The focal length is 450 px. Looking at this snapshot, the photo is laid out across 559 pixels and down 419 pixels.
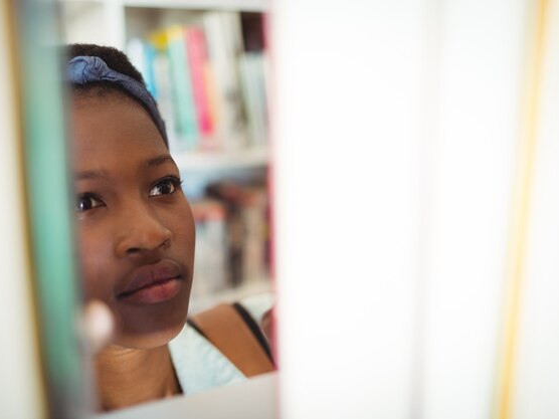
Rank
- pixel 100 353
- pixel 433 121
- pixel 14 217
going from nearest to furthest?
pixel 14 217, pixel 100 353, pixel 433 121

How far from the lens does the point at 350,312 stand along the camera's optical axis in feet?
1.90

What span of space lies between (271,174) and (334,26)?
0.18 meters

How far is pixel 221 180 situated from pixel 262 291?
1.22 ft

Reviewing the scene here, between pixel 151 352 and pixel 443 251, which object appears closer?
pixel 151 352

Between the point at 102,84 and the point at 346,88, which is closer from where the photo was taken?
the point at 102,84

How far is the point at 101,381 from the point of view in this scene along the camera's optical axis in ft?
1.56

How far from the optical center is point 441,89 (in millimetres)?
578

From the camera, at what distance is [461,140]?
0.59 meters

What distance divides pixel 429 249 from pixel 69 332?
446 millimetres

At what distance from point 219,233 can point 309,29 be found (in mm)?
477

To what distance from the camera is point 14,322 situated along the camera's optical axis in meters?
0.40

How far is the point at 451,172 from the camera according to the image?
59 cm

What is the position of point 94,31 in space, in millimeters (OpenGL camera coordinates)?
(-181, 174, -437)

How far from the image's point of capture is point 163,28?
578mm

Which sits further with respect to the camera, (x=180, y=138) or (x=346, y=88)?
(x=180, y=138)

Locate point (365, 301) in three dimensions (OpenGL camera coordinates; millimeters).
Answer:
(112, -120, -586)

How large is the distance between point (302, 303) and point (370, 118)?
241mm

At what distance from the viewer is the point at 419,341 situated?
24.6 inches

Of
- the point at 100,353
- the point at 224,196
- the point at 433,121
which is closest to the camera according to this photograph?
the point at 100,353

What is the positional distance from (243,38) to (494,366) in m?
0.61

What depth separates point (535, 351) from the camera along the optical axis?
675 millimetres

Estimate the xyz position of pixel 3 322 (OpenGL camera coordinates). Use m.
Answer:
(-0.25, -0.10, -0.40)
